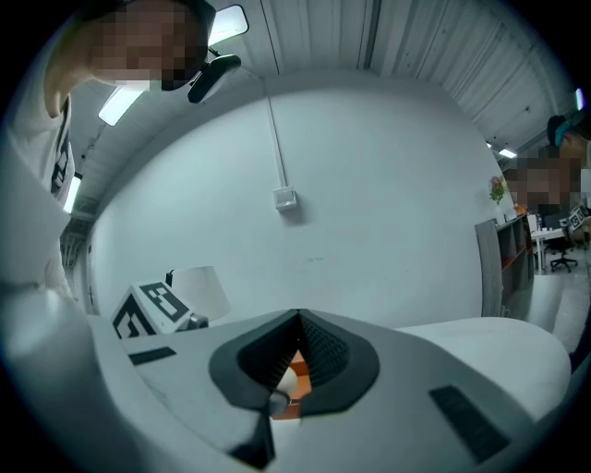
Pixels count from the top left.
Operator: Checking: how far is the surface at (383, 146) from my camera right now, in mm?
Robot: About 563 millimetres from the camera.
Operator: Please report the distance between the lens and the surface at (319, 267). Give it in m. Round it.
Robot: Looks like 0.53 metres.
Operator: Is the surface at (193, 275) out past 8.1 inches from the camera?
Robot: Yep.
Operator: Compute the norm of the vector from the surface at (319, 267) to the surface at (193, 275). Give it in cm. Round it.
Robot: approx 43 centimetres
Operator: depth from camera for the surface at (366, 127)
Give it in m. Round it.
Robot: Looks like 0.59 metres.
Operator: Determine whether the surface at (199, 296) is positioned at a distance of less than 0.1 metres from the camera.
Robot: Nope.
